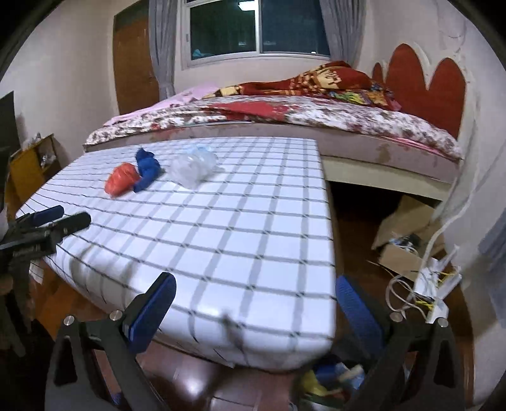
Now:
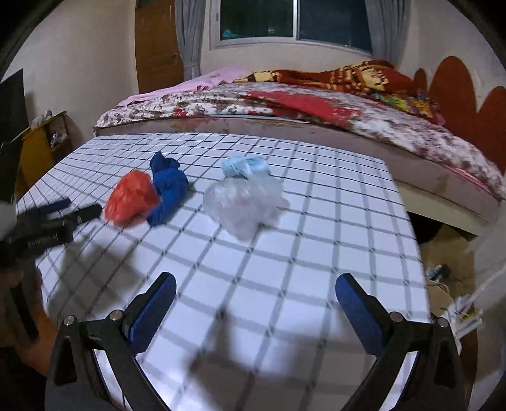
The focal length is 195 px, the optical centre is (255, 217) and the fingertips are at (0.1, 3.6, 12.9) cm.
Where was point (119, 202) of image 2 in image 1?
[115, 179]
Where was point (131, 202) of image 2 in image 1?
[123, 178]
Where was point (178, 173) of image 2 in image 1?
[154, 160]
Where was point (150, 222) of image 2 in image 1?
[135, 190]
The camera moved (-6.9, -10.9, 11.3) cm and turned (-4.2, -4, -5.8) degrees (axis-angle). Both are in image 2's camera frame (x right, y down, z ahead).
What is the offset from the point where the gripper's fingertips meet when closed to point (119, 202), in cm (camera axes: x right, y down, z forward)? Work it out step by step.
Same point in image 1: (115, 179)
Lens distortion: too large to triangulate
Estimated depth ≈ 21.8 cm
Right of the camera ≈ -18.4 cm
Down from the camera ≈ -2.1 cm
From the fingertips = (right, down, depth) − fingertips = (-18.4, -2.1, 21.8) − (0.1, 3.6, 12.9) = (-18.5, -5.7, 8.9) cm
Between the fingers? no
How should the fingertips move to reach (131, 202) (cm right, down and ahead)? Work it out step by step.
Same point in image 1: (123, 178)
Lens distortion: too large to triangulate
Estimated depth ≈ 22.2 cm
Right of the camera ≈ -16.5 cm
Down from the camera ≈ -2.1 cm
From the fingertips = (right, down, depth) − fingertips = (-16.5, -2.1, 22.2) − (0.1, 3.6, 12.9) = (-16.6, -5.7, 9.3) cm
Between the fingers? no
